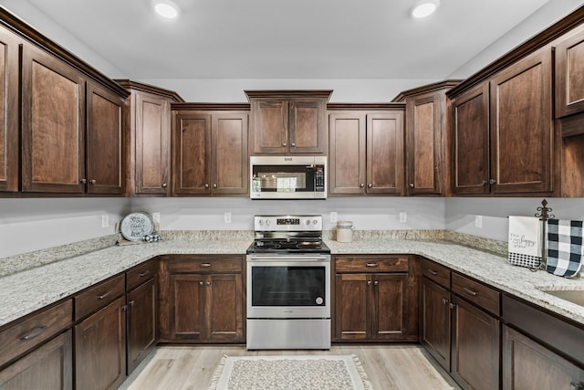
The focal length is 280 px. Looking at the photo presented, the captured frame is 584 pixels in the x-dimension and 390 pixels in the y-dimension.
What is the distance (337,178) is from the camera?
2891mm

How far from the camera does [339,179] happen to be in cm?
289

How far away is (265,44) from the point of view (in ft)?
8.29

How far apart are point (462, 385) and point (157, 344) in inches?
101

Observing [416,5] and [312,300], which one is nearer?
[416,5]

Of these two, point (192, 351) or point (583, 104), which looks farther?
point (192, 351)

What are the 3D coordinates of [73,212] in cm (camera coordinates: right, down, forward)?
(-189, 15, 238)

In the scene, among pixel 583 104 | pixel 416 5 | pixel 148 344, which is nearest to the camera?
pixel 583 104

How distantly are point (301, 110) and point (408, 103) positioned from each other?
1.10 m

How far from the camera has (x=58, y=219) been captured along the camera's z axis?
2.22m

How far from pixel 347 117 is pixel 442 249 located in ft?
5.21

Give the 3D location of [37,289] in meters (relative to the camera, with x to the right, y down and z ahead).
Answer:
(-1.37, 0.51, 1.49)

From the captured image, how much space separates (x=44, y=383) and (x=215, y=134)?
2.21 metres

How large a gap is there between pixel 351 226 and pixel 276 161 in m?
1.07

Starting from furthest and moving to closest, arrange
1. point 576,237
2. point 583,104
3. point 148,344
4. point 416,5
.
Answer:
1. point 148,344
2. point 416,5
3. point 576,237
4. point 583,104

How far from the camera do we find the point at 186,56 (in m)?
2.73

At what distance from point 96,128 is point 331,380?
2.69 m

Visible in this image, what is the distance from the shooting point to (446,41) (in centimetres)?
249

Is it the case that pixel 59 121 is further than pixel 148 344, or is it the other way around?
pixel 148 344

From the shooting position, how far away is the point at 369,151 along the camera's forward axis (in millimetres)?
2885

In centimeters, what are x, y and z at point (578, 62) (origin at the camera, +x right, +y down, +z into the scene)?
(151, -69, 145)

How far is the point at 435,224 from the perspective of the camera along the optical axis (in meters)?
3.22

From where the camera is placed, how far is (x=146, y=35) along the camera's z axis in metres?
2.38
